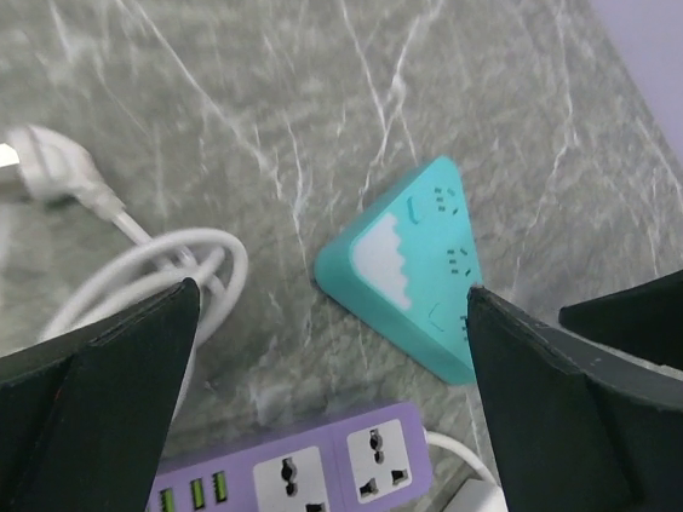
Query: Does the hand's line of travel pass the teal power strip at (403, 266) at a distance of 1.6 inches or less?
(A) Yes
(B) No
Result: B
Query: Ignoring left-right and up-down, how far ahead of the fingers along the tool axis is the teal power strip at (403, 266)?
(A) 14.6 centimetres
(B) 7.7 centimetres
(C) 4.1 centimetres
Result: B
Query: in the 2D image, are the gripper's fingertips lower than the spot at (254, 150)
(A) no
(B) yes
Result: B
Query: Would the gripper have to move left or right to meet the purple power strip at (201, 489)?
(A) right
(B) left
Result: B
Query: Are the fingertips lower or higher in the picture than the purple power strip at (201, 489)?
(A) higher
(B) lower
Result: A
